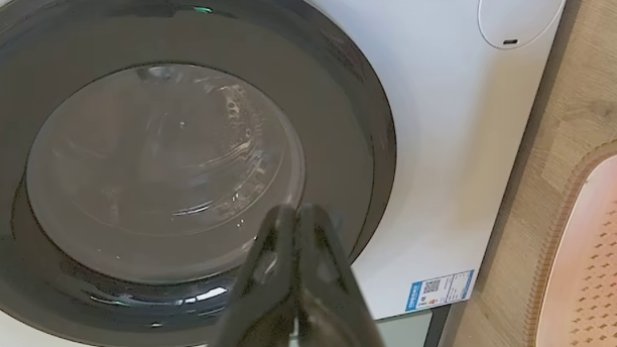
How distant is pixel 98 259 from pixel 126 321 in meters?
0.088

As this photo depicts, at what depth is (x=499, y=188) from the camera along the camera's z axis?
71.0 cm

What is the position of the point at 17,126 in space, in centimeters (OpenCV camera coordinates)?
(-27.0, -4.3, 44.5)

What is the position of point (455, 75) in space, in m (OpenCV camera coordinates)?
(0.168, -0.114, 0.573)

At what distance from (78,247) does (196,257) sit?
0.142m

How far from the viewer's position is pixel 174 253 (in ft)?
2.058

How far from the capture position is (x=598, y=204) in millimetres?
449

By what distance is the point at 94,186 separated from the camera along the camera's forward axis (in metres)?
0.540

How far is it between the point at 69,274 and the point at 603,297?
569mm

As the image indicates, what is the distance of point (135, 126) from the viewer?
510 millimetres

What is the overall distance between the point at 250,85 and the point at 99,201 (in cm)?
21.9

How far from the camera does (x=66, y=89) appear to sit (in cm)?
43.1

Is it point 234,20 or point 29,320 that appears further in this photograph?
point 29,320

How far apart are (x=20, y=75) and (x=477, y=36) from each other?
464 millimetres

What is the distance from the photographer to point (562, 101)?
0.628 m

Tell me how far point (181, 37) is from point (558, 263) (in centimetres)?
40.6

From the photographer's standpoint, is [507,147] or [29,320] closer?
[29,320]

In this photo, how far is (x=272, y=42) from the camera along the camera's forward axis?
1.488 feet

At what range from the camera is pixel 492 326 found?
0.841 metres

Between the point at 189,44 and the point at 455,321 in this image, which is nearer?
the point at 189,44

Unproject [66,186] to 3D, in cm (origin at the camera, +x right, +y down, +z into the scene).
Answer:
(-26.2, 1.3, 52.6)

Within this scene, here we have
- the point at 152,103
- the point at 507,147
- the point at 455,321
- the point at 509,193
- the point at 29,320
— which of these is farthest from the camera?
the point at 455,321

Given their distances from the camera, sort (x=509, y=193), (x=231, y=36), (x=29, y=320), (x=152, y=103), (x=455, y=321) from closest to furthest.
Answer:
1. (x=231, y=36)
2. (x=152, y=103)
3. (x=29, y=320)
4. (x=509, y=193)
5. (x=455, y=321)
